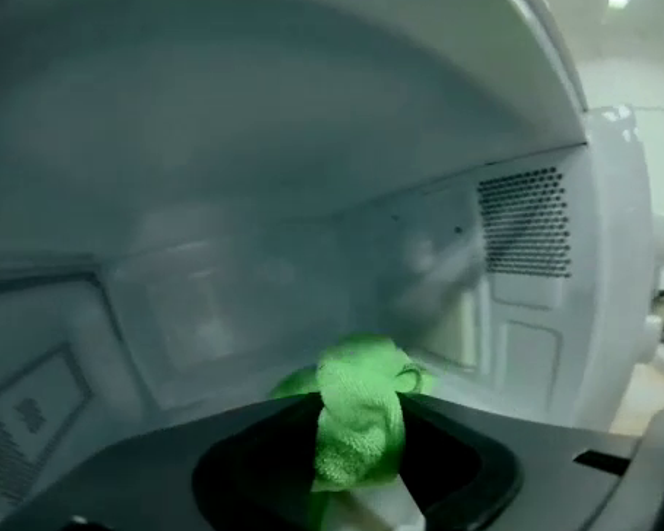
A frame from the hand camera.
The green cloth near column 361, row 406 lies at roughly 8.1 cm from the camera.
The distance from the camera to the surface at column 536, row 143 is 6.6 cm.
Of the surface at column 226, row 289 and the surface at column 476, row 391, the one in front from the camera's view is the surface at column 476, row 391.
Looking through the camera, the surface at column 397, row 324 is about 21.1 cm away.
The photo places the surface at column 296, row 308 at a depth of 27.3 cm.
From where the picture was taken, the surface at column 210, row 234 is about 22.2 cm away.
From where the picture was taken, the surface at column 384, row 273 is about 21.4 cm away.
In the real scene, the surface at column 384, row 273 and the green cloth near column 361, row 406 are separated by 14.9 cm, point to point.
